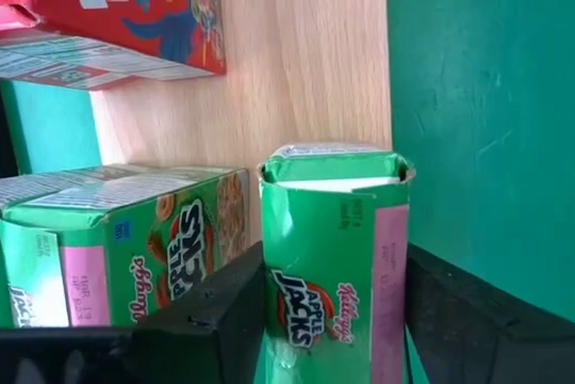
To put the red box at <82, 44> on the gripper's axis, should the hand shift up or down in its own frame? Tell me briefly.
Move up.
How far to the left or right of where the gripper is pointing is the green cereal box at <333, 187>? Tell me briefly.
Close to 0.3 cm to the left.
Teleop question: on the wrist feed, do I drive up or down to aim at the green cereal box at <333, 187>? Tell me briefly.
Up in the wrist-cam view.
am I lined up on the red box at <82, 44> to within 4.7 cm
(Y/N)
N
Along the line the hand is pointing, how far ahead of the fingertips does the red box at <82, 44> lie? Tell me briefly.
3.0 cm or so.
